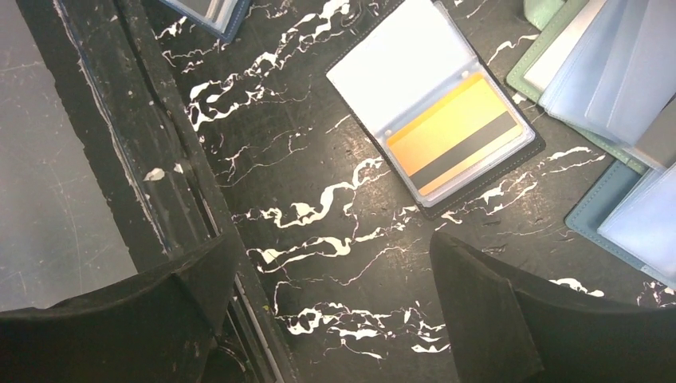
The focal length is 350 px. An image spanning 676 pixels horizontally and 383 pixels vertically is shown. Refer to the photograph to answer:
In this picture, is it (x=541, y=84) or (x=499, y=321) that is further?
(x=541, y=84)

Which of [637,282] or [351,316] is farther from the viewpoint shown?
[351,316]

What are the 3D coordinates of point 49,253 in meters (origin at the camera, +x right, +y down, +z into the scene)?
(-0.385, 0.077, 0.455)

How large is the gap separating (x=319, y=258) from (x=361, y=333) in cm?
8.4

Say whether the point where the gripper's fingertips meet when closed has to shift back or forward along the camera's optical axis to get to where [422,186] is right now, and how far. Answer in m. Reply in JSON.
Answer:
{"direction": "forward", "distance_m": 0.125}

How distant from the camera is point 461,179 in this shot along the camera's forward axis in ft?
0.869

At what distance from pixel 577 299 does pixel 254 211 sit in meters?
0.303

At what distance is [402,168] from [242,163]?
158 mm

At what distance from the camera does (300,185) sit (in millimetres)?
324

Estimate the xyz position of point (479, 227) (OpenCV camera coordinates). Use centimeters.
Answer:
(11.5, 2.7, 28.1)

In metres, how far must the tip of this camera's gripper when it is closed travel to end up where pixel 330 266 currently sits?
0.187

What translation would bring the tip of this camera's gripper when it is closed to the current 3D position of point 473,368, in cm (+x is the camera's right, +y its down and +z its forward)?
(4.2, 3.3, -4.7)

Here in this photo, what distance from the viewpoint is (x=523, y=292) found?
79 mm

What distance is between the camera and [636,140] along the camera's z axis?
20.9cm

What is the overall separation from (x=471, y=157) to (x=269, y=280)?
0.743ft

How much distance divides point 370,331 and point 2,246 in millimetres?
530

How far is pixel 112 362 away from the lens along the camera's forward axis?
0.066m

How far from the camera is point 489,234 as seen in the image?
28.0 cm

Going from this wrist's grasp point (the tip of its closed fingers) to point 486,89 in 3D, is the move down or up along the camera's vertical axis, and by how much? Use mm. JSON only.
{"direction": "up", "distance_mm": 96}

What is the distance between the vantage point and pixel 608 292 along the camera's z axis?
260mm

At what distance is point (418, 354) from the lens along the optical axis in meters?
0.317

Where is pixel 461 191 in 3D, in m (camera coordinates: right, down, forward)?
(0.099, -0.003, 0.276)

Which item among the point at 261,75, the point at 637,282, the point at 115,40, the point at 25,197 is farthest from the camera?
the point at 25,197

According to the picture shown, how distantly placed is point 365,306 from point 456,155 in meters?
0.162

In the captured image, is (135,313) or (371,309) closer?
(135,313)

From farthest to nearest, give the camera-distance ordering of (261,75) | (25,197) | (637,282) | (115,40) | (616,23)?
(25,197)
(115,40)
(261,75)
(637,282)
(616,23)

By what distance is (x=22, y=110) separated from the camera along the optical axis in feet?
1.384
